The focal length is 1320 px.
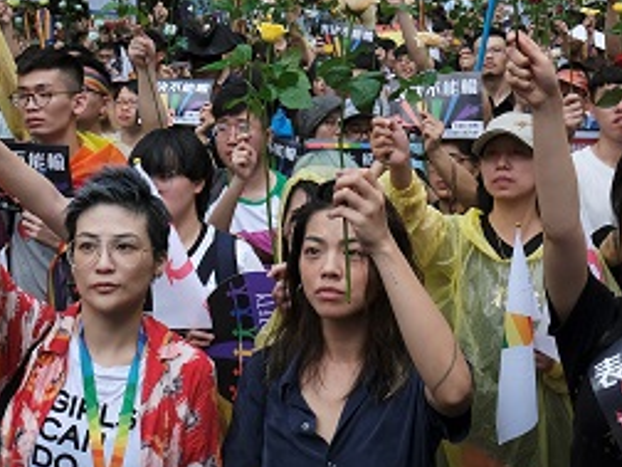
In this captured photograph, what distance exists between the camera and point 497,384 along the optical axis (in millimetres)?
3571

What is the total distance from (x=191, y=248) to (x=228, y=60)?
1.00 m

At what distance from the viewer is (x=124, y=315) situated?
9.63ft

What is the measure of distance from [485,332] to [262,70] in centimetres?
101

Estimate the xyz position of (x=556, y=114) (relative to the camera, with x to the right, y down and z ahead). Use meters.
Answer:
(0.53, -0.26, 2.83)

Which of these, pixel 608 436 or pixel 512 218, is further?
pixel 512 218

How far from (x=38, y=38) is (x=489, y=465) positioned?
9.21m

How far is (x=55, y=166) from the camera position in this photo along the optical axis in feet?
14.1

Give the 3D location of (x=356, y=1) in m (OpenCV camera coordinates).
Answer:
(0.12, -0.63, 3.56)

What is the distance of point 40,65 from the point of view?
4.81 metres

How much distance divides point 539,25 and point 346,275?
4529mm

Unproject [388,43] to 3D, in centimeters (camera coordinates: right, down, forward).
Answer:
(28, -69, 476)

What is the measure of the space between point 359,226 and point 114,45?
9.76 meters

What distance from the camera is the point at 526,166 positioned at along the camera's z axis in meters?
3.83

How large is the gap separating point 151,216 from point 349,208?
603 mm

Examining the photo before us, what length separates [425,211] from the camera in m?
3.53

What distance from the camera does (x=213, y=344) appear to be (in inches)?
144

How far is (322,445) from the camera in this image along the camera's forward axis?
282 cm

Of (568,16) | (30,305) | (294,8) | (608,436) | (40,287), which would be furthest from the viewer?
(568,16)

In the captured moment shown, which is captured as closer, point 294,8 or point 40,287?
point 40,287

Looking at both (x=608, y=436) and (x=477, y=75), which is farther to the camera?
(x=477, y=75)

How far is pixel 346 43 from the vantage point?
3.60 metres

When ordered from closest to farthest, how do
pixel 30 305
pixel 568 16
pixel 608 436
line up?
1. pixel 608 436
2. pixel 30 305
3. pixel 568 16
